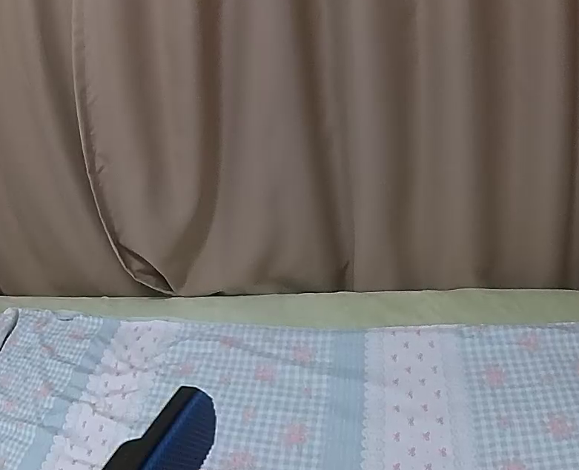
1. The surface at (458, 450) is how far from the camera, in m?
0.610
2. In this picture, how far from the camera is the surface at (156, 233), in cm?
103.3
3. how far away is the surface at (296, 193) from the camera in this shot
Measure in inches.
38.6
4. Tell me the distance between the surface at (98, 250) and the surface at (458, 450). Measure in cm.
97.9
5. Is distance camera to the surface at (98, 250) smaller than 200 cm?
yes
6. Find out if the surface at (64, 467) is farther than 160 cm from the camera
no
